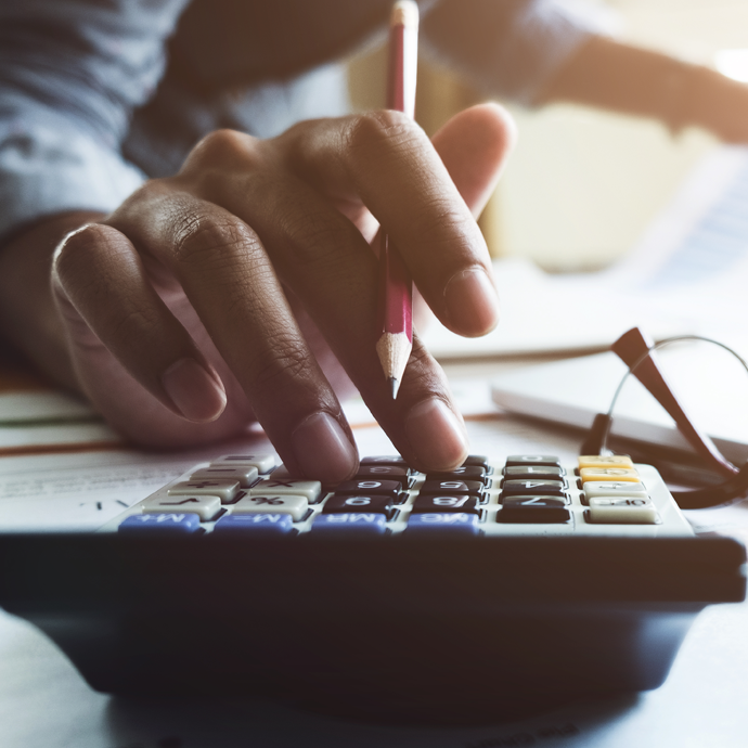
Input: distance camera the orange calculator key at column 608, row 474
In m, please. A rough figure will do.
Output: It's roughly 0.25 m from the lens.
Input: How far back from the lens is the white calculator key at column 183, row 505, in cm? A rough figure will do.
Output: 22 cm.
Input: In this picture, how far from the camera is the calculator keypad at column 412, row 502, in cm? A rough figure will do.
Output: Around 23 cm.
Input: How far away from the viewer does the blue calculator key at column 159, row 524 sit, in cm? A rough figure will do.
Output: Depth: 21 cm.
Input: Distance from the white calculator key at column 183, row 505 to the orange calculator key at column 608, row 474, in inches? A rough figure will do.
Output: Somewhere around 4 in.
